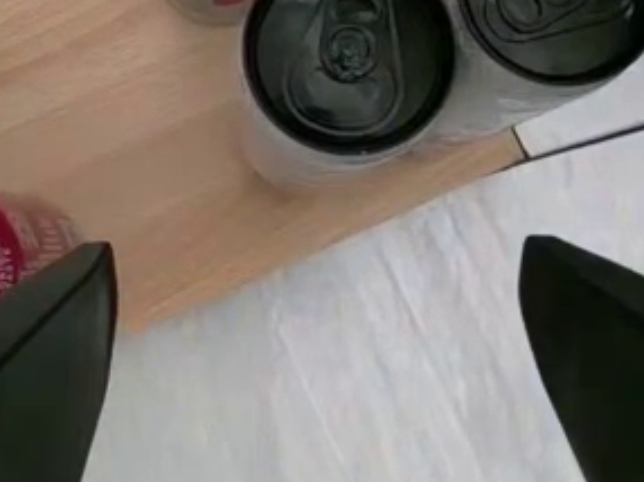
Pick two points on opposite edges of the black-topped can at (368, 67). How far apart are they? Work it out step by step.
True size ~ 5.3 cm
Endpoints: (242, 67), (453, 67)
Size in the image = 453 - 242 = 211 px
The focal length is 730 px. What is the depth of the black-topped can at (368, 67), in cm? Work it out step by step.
Depth = focal length * true size / size in the image = 730 * 5.3 / 211 = 18.3 cm
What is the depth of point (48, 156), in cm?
33.2
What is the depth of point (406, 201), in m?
0.328
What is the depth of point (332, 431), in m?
0.361
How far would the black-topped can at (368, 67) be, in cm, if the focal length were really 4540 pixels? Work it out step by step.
Depth = focal length * true size / size in the image = 4540 * 5.3 / 211 = 114.0 cm
